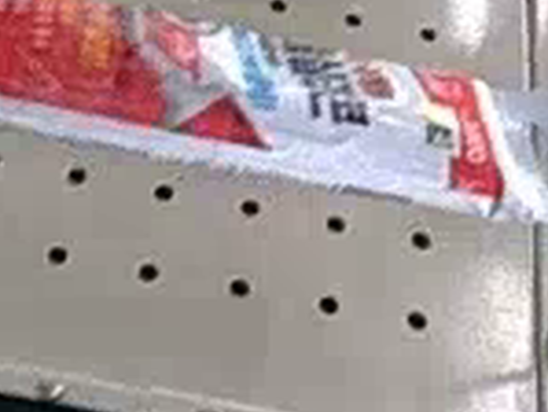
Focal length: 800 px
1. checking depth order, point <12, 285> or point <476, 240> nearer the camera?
point <12, 285>
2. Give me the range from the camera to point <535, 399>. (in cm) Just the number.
25.5
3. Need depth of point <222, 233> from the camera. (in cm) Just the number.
26.0
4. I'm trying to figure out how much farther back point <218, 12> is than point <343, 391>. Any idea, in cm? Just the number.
5.6
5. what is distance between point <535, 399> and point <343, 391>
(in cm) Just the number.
6.0
